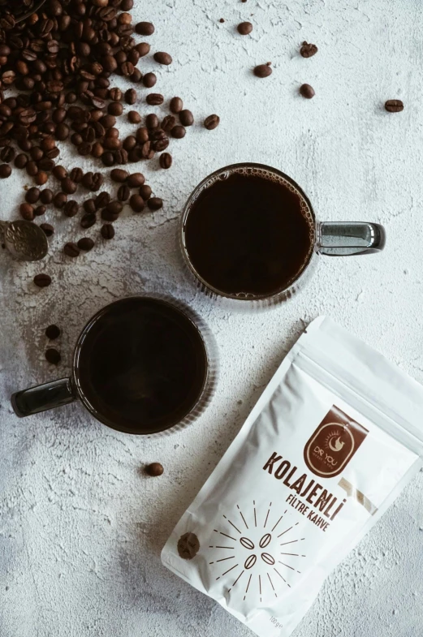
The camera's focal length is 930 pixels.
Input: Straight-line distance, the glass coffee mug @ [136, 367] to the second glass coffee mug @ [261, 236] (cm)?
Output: 10.9
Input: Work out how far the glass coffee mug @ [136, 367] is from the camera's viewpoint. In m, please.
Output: 0.559
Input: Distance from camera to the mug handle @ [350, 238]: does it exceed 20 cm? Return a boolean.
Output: True
